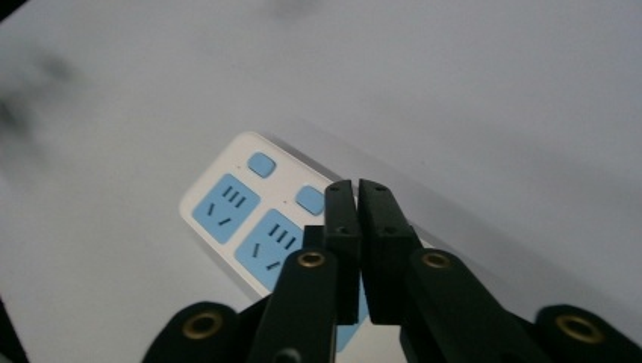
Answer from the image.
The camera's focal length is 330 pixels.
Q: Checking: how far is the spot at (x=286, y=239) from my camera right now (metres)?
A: 0.174 m
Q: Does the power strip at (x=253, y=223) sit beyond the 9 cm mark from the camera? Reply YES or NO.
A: YES
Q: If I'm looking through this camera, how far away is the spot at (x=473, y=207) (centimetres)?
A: 18.1 cm
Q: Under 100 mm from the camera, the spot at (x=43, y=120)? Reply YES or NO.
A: NO
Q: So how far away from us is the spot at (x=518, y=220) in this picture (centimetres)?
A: 17.2 cm
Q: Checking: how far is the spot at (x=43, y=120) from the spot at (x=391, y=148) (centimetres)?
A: 36.1 cm
